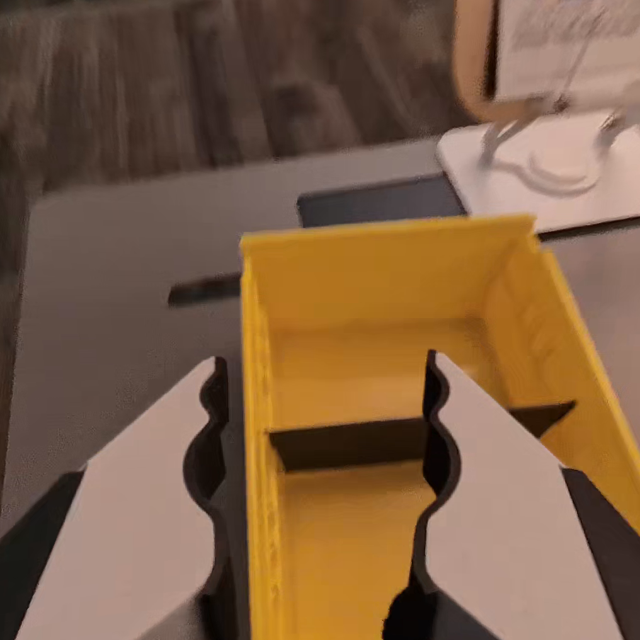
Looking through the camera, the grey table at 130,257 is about 51.1 cm away.
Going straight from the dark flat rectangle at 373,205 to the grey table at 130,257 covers 24.8 cm.
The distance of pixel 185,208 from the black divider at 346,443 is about 33.2 cm.
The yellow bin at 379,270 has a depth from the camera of 40.2 cm.
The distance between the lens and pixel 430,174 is 57.7 cm.
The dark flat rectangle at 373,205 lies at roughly 55.0 cm from the camera.
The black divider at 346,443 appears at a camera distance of 33.3 cm.
